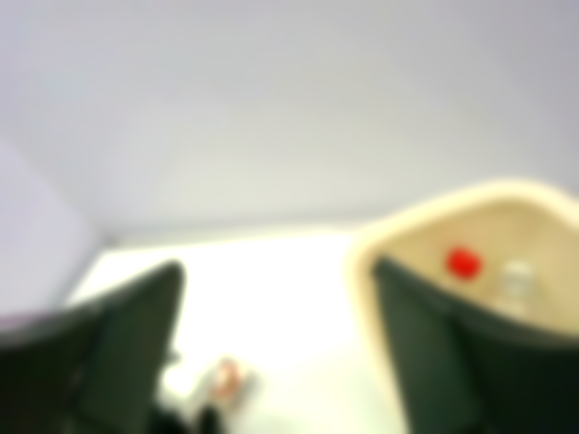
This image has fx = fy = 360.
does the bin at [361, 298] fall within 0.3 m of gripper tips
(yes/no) yes
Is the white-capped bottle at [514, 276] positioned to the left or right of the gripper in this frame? right
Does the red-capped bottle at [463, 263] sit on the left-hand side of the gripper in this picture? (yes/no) no
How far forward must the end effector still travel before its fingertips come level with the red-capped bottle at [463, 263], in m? 0.107 m
